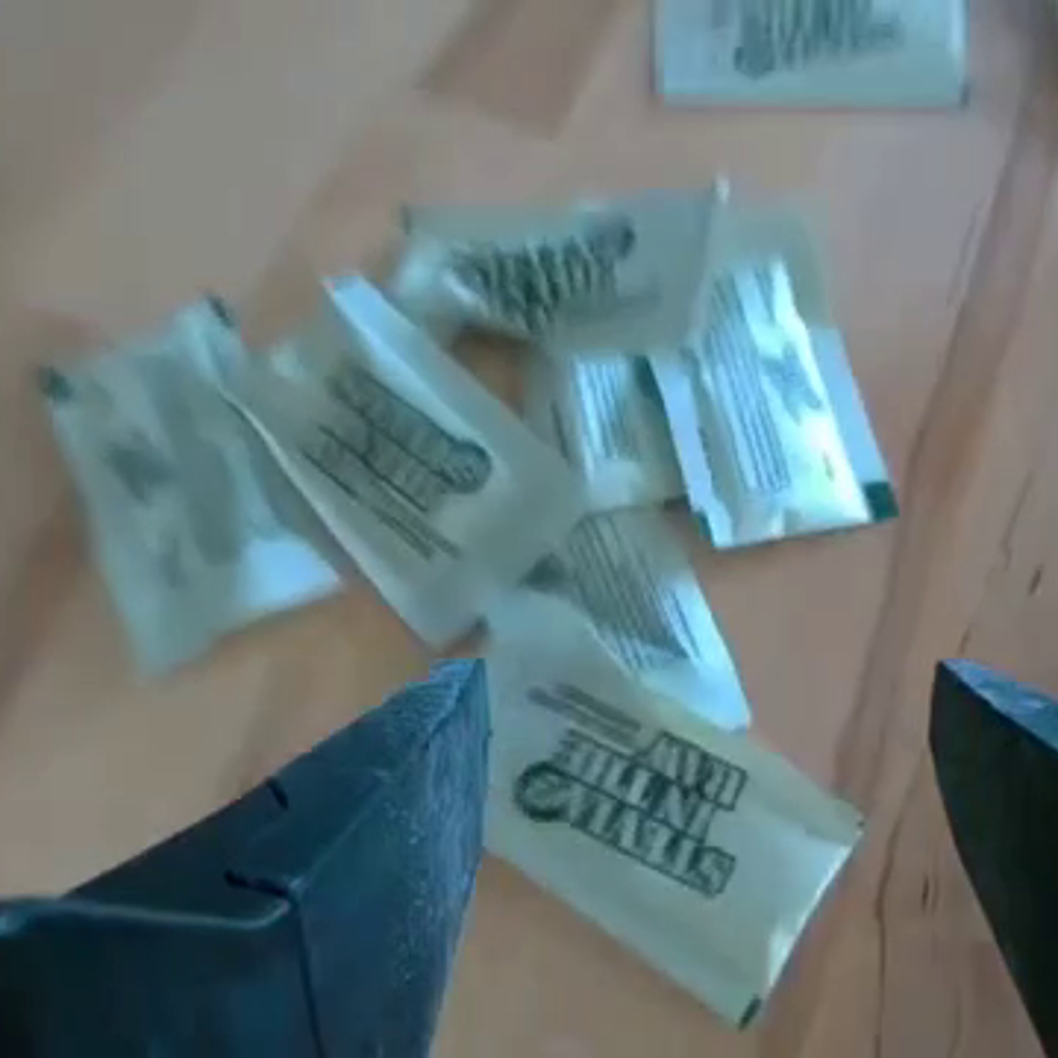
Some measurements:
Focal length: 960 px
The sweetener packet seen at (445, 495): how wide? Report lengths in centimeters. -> 3.4 cm.
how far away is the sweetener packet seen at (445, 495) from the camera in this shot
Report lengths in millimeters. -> 157 mm.
